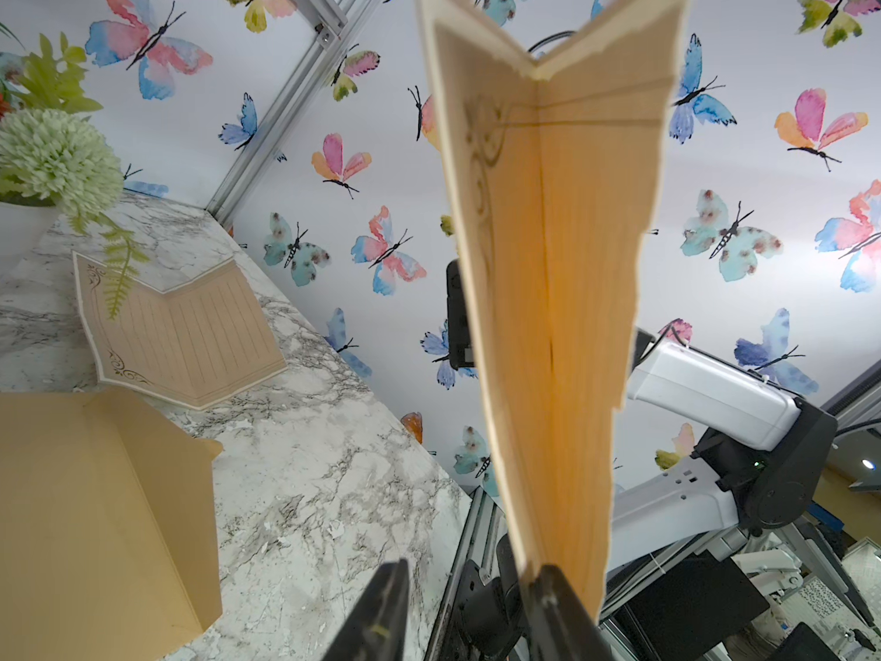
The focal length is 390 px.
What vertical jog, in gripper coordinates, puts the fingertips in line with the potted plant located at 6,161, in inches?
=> 3.1 inches up
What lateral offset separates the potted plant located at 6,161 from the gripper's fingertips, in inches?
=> 11.7 inches to the left
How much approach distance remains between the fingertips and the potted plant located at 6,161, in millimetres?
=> ~219 millimetres
